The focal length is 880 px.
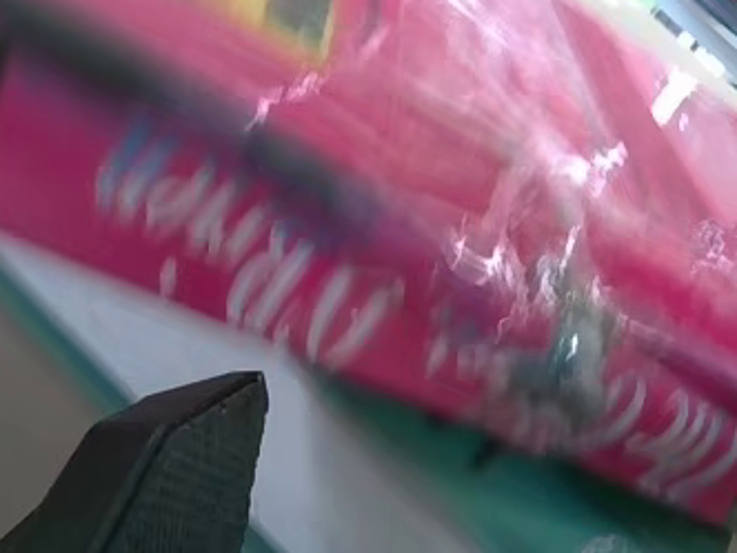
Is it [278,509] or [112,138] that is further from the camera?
[278,509]

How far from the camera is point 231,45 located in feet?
0.330

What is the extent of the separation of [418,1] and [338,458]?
3.03 inches

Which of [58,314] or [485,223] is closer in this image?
[485,223]

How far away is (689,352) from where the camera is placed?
110 millimetres

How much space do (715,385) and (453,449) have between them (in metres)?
0.039

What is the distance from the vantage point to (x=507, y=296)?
0.102 meters

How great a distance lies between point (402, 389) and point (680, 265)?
47mm

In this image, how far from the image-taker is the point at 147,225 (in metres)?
0.097

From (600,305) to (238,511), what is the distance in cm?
5.0

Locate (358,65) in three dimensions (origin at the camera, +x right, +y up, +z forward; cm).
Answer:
(-0.1, 2.7, 11.6)

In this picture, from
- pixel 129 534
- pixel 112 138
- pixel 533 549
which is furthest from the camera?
pixel 533 549

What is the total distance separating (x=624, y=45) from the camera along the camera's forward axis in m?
0.215

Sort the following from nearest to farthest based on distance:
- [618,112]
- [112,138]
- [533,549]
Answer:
[112,138]
[533,549]
[618,112]

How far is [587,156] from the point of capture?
139 mm

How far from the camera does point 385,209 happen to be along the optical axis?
9.7 centimetres

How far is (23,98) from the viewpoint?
8.9 cm

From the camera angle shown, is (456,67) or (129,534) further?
(456,67)

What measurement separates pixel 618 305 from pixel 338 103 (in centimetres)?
4.2

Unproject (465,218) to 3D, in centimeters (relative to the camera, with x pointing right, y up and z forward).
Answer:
(1.2, 0.7, 10.3)

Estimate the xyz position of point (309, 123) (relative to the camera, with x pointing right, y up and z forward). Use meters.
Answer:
(-0.006, 0.016, 0.098)

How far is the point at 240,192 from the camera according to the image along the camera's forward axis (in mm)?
95

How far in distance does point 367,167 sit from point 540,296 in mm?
26
